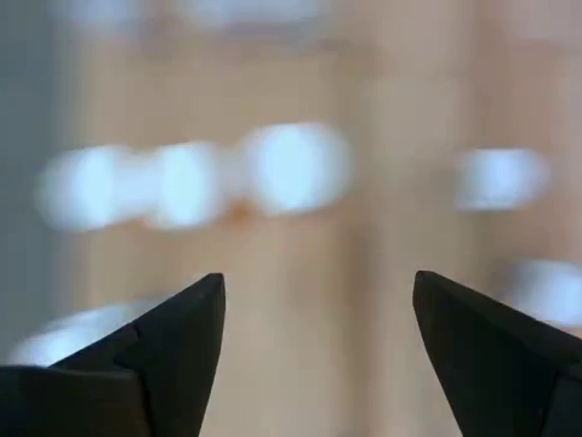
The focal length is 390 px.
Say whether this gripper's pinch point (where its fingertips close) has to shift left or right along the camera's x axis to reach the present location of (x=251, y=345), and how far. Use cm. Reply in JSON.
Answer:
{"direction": "left", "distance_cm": 4.2}

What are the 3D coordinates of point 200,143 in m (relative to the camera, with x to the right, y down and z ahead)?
(-0.100, -0.082, 0.432)

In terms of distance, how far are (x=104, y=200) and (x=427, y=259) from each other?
0.358 metres

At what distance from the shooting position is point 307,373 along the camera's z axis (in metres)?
0.396

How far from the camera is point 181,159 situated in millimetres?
434

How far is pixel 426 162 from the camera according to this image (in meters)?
0.392

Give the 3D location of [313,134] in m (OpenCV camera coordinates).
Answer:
(0.023, -0.088, 0.412)

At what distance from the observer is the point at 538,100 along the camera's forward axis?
1.242 ft

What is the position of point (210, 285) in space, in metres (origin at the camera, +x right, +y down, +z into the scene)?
(-0.020, 0.016, 0.095)

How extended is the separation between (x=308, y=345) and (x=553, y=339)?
1.144 feet

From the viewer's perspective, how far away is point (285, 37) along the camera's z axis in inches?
16.66

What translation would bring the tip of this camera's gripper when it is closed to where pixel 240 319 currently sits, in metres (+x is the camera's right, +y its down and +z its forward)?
(-0.052, 0.069, 0.236)

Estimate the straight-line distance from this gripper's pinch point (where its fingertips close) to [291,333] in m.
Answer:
0.307

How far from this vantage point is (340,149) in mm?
407

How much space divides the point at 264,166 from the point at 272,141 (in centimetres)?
2.8

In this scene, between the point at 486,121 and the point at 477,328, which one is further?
the point at 486,121

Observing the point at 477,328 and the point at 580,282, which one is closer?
the point at 477,328

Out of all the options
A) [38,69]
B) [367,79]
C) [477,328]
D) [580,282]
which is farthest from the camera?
[38,69]

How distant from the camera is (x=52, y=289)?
1219 millimetres

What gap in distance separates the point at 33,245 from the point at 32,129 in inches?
14.81

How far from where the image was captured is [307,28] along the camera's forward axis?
0.420 metres

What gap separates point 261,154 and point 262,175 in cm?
2.2

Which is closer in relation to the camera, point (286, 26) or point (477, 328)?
point (477, 328)

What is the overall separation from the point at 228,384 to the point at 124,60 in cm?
37.6

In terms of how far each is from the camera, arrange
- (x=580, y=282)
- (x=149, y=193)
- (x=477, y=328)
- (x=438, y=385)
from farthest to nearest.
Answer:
(x=149, y=193) → (x=438, y=385) → (x=580, y=282) → (x=477, y=328)

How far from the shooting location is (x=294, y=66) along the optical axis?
42.0 centimetres

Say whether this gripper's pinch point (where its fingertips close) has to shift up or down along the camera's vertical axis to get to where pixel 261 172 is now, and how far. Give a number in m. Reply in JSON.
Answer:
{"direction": "up", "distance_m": 0.068}
